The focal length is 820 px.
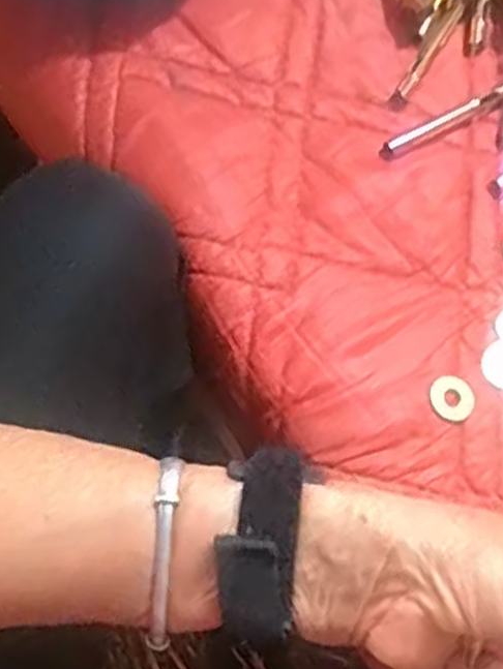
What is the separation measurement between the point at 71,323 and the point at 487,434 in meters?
0.20

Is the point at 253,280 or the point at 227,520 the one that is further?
the point at 253,280

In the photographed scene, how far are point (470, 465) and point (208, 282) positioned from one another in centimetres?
15.3

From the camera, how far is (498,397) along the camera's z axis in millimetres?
404

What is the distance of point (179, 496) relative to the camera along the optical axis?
0.967 ft

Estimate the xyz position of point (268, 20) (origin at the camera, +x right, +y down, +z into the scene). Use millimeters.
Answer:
(10, -181, 470)

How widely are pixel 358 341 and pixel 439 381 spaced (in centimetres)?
4.3

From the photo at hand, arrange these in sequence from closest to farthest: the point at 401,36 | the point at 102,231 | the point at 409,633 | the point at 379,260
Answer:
the point at 409,633
the point at 102,231
the point at 379,260
the point at 401,36

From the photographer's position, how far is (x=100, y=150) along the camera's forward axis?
438 mm

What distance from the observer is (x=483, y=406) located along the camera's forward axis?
1.317 ft

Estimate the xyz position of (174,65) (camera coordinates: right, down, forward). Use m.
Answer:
(-0.043, -0.150, 0.452)

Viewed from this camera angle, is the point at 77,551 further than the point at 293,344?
No

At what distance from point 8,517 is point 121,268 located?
0.481 ft

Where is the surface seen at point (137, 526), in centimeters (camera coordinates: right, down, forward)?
(-4.1, 6.8, 29.1)

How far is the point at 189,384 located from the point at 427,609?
0.559ft

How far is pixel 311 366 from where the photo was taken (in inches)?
15.68

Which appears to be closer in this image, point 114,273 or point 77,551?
point 77,551

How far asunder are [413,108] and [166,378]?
0.686ft

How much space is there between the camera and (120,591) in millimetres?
292

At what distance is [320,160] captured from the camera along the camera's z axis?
1.459ft

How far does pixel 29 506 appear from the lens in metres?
0.29

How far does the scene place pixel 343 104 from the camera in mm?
459

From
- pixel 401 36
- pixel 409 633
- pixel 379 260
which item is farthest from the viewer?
pixel 401 36
